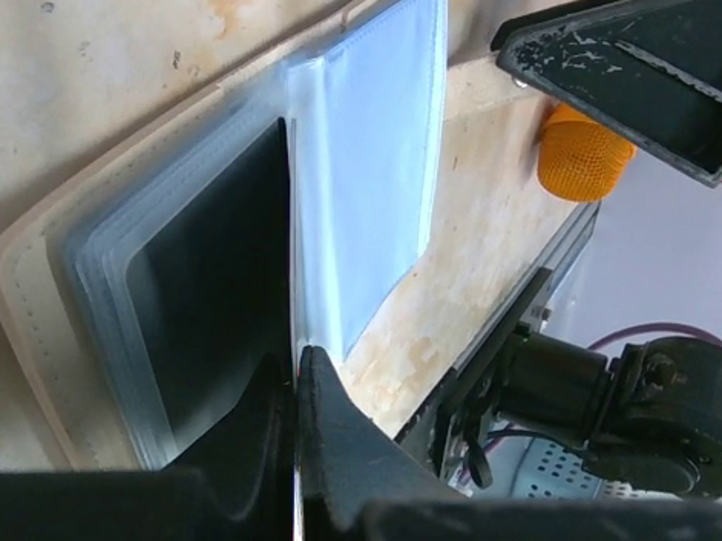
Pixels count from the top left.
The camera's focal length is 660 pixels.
camera-to-spot at (689, 32) distance:
21.9 cm
farthest of the spot at (157, 183) and the spot at (500, 195):
The spot at (500, 195)
farther one between the dark leaf at (210, 278) and the spot at (549, 175):
The spot at (549, 175)
3D distance between the spot at (549, 175) and the spot at (157, 183):
30.0 cm
